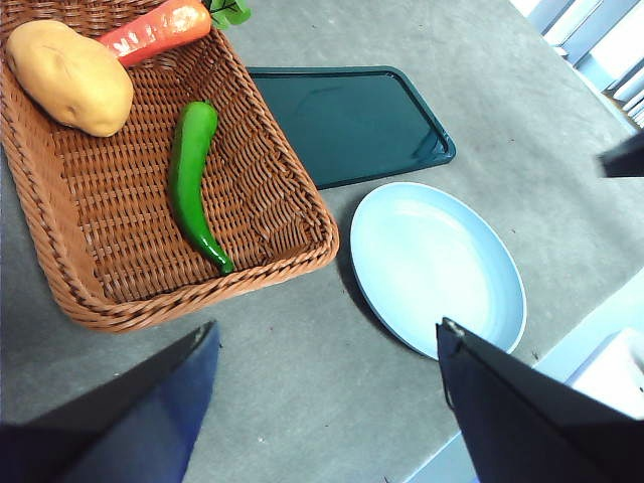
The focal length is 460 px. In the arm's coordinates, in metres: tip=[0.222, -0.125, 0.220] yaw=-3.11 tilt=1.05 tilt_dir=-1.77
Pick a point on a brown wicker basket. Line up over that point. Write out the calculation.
Brown wicker basket: at (293, 166)
Spot straight below the gripper: (204, 471)
Error right in the image: about 0.025 m
Error up in the image: about 0.215 m
Image right, in the arm's axes = (cos(yaw), sin(yaw)) = (cos(-3.11), sin(-3.11)) = (-1.000, -0.032)
Image up, in the arm's axes = (-sin(yaw), cos(yaw)) = (0.032, -1.000)
Move = error right * image right + error up * image up = 0.025 * (-1.000, -0.032) + 0.215 * (0.032, -1.000) = (-0.018, -0.216) m
New position = tip + move = (0.222, -0.125) + (-0.018, -0.216) = (0.204, -0.341) m
Length of the move = sqrt((-0.018)^2 + (-0.216)^2) = 0.217 m
Lined up already (within 0.02 m)? 0.217 >= 0.02, so no
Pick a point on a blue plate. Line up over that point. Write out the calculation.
Blue plate: at (438, 264)
Spot straight below the gripper: (204, 471)
Error right in the image: about 0.203 m
Error up in the image: about 0.205 m
Image right, in the arm's axes = (cos(yaw), sin(yaw)) = (cos(-3.11), sin(-3.11)) = (-1.000, -0.032)
Image up, in the arm's axes = (-sin(yaw), cos(yaw)) = (0.032, -1.000)
Move = error right * image right + error up * image up = 0.203 * (-1.000, -0.032) + 0.205 * (0.032, -1.000) = (-0.196, -0.211) m
New position = tip + move = (0.222, -0.125) + (-0.196, -0.211) = (0.026, -0.336) m
Length of the move = sqrt((-0.196)^2 + (-0.211)^2) = 0.288 m
Lined up already (within 0.02 m)? 0.288 >= 0.02, so no
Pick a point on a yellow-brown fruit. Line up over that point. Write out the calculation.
Yellow-brown fruit: at (69, 76)
Spot straight below the gripper: (204, 471)
Error right in the image: about -0.144 m
Error up in the image: about 0.227 m
Image right, in the arm's axes = (cos(yaw), sin(yaw)) = (cos(-3.11), sin(-3.11)) = (-1.000, -0.032)
Image up, in the arm's axes = (-sin(yaw), cos(yaw)) = (0.032, -1.000)
Move = error right * image right + error up * image up = -0.144 * (-1.000, -0.032) + 0.227 * (0.032, -1.000) = (0.151, -0.222) m
New position = tip + move = (0.222, -0.125) + (0.151, -0.222) = (0.373, -0.347) m
Length of the move = sqrt(0.151^2 + (-0.222)^2) = 0.268 m
Lined up already (within 0.02 m)? 0.268 >= 0.02, so no
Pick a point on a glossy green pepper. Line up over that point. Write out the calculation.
Glossy green pepper: at (189, 180)
Spot straight below the gripper: (204, 471)
Error right in the image: about -0.051 m
Error up in the image: about 0.194 m
Image right, in the arm's axes = (cos(yaw), sin(yaw)) = (cos(-3.11), sin(-3.11)) = (-1.000, -0.032)
Image up, in the arm's axes = (-sin(yaw), cos(yaw)) = (0.032, -1.000)
Move = error right * image right + error up * image up = -0.051 * (-1.000, -0.032) + 0.194 * (0.032, -1.000) = (0.057, -0.192) m
New position = tip + move = (0.222, -0.125) + (0.057, -0.192) = (0.279, -0.317) m
Length of the move = sqrt(0.057^2 + (-0.192)^2) = 0.200 m
Lined up already (within 0.02 m)? 0.200 >= 0.02, so no
